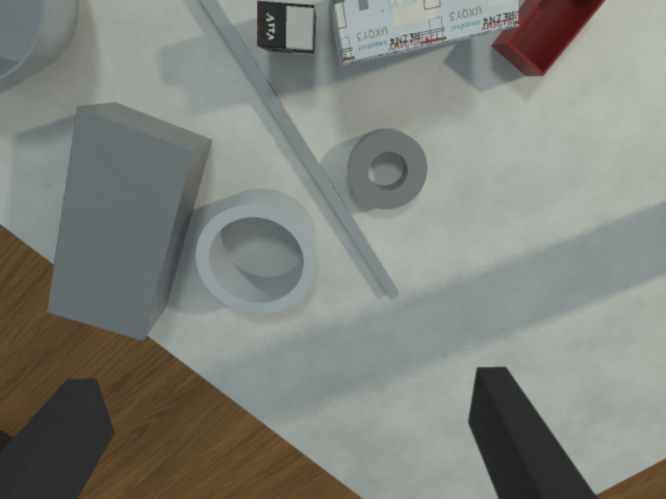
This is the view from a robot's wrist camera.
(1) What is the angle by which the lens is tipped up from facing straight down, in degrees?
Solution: 23°
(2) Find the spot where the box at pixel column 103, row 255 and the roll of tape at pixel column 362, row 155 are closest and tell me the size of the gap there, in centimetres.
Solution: 11.3 cm
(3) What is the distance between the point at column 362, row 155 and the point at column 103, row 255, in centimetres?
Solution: 21.7 cm
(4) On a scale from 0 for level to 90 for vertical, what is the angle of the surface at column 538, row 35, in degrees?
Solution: 0°
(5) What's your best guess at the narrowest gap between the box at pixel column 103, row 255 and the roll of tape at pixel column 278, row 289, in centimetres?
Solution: 1.9 cm
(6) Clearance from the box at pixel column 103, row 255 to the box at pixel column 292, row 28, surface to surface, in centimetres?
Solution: 8.2 cm
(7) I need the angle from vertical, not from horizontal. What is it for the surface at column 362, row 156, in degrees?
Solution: 90°
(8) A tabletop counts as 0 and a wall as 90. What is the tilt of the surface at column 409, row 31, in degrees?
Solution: 0°
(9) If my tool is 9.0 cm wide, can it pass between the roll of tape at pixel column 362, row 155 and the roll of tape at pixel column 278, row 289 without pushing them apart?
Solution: no
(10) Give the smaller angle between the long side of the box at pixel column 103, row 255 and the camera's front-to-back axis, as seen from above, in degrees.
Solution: 24°
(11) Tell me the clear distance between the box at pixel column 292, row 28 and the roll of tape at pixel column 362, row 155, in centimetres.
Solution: 7.2 cm
